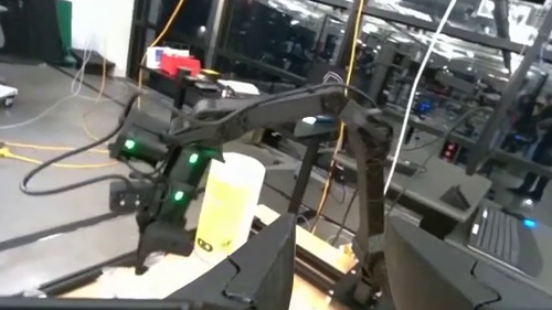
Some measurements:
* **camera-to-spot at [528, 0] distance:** 9 ft
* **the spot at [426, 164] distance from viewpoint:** 4 ft
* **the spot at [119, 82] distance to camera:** 16 ft
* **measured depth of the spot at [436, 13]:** 10 ft
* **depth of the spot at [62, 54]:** 16 ft
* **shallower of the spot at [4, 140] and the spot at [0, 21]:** the spot at [4, 140]
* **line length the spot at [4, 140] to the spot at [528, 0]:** 13 ft
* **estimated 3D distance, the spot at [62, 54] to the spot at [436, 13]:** 15 ft
